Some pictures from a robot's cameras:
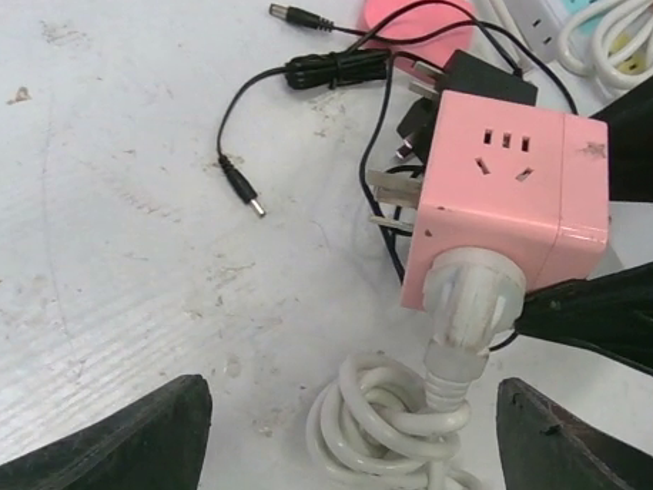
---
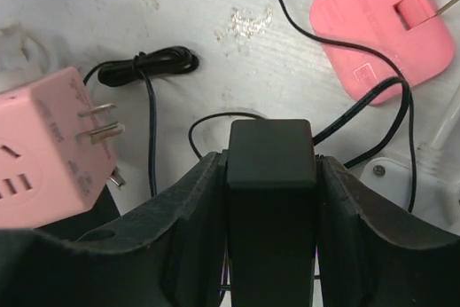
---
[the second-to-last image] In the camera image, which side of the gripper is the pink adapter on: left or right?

Right.

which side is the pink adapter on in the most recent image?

Left.

